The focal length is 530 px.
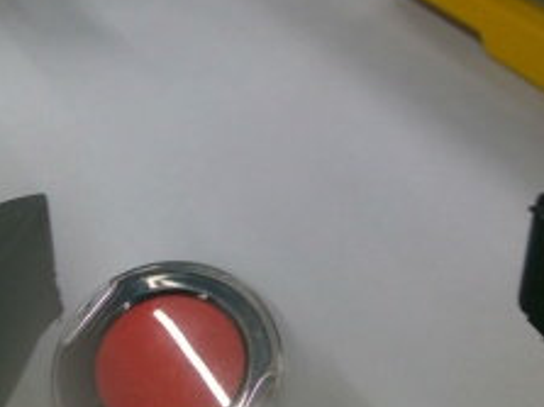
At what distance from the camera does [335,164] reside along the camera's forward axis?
0.205m

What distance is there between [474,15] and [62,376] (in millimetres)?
236

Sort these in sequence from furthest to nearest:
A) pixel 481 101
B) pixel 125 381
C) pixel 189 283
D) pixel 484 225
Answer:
pixel 481 101
pixel 484 225
pixel 189 283
pixel 125 381

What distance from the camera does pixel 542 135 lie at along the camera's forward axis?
22.2 centimetres

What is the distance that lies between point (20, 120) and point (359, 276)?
0.494ft

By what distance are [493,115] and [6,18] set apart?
244 mm

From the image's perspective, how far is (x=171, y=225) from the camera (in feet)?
0.595

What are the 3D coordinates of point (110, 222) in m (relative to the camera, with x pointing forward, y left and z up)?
(0.181, 0.056, -0.007)

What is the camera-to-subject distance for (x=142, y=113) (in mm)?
220

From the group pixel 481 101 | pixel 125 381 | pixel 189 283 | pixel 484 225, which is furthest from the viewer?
pixel 481 101

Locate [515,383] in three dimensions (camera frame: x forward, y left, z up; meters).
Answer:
(0.151, -0.067, -0.049)

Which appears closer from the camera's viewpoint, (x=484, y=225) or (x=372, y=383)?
(x=372, y=383)

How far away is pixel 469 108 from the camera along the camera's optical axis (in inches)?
9.12

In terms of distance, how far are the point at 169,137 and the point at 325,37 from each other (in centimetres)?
10.4

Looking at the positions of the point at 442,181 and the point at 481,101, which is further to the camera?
the point at 481,101

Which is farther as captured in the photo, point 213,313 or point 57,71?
point 57,71

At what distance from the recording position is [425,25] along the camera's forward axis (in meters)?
0.277

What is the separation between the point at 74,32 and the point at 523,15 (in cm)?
21.3

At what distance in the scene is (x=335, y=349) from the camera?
15.5 centimetres

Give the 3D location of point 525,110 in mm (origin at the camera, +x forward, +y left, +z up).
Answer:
(232, -109, 40)

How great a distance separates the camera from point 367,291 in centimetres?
16.8

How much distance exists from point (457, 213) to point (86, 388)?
0.438 ft

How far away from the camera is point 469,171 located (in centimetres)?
20.6
